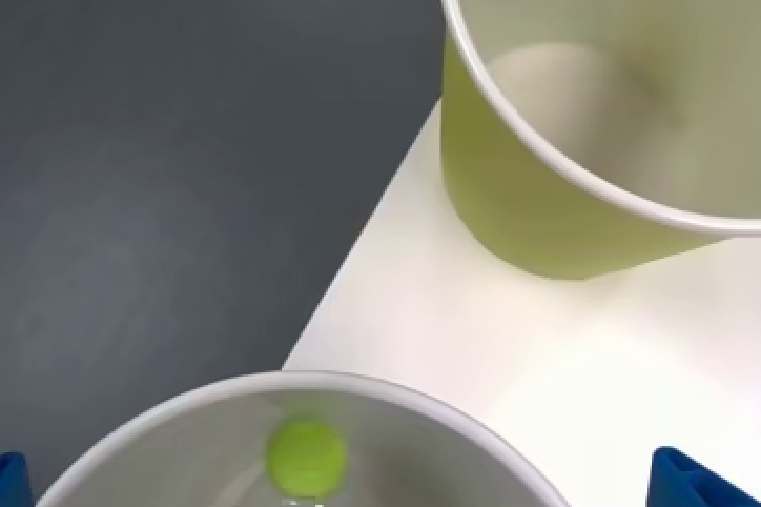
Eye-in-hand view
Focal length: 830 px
<question>Wider than 76 millimetres? I mean the lime-green cap @ (297, 457). True or false?</question>
<answer>false</answer>
